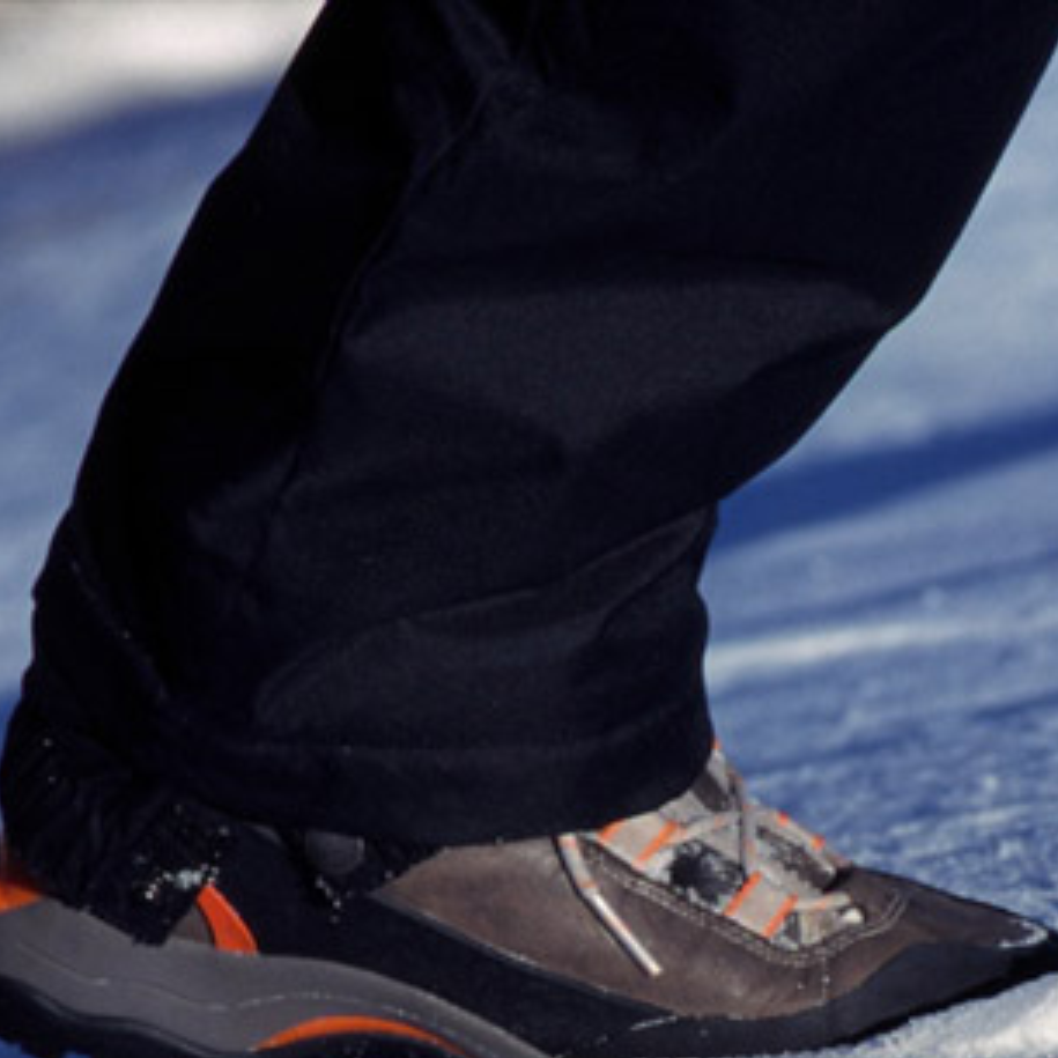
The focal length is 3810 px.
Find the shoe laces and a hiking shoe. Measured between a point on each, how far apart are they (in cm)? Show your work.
Shoe laces: at (719, 865), depth ≈ 101.5 cm
Hiking shoe: at (480, 952), depth ≈ 100.7 cm
Difference across the image ≈ 6.8 cm
Depth difference = 101.5 - 100.7 = 0.8 cm
Total distance = sqrt(difference across the image^2 + depth difference^2) = sqrt(6.8^2 + 0.8^2) = 6.8 cm
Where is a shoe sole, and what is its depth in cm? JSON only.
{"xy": [362, 1014], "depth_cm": 102.1}
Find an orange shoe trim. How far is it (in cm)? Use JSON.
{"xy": [355, 1031], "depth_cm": 102.3}
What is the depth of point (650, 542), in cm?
97.9
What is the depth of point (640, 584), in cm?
98.0
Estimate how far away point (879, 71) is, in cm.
91.7
